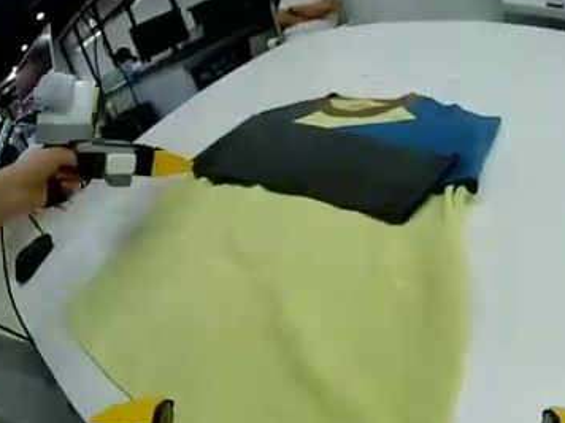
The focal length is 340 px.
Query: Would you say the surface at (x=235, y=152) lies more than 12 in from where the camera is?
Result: Yes
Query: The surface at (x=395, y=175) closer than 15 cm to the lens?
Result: No
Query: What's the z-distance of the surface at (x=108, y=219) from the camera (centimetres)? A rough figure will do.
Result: 44 cm
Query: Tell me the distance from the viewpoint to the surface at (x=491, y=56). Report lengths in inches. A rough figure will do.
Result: 19 in
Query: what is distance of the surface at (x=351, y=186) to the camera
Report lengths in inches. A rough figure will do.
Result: 11 in
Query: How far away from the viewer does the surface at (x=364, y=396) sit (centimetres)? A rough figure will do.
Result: 15 cm
